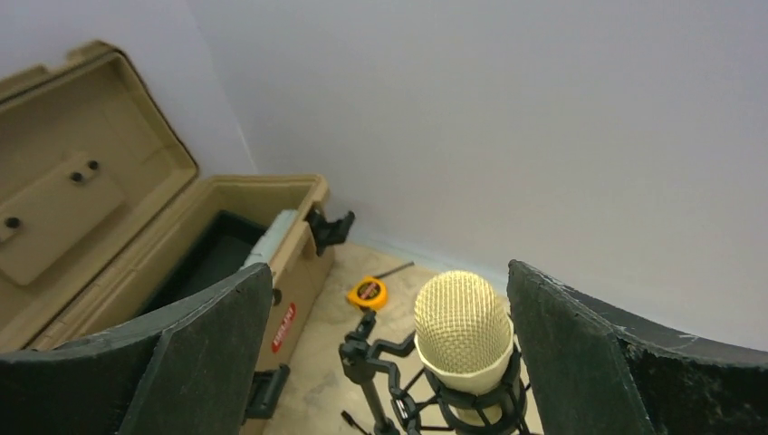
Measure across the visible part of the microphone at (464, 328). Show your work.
Actual span ≈ 6.0 cm
Opposite edges: (464, 271), (464, 391)
Span in pixels = 391 − 271 = 120 px
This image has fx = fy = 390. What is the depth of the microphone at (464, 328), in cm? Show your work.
Depth = focal length × actual span / span in pixels = 390 × 6.0 / 120 = 19.5 cm
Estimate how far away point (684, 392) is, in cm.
6.1
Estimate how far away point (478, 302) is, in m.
0.182
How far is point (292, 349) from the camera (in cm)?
59.0
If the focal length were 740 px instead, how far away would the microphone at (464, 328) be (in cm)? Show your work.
Depth = focal length × actual span / span in pixels = 740 × 6.0 / 120 = 37.0 cm
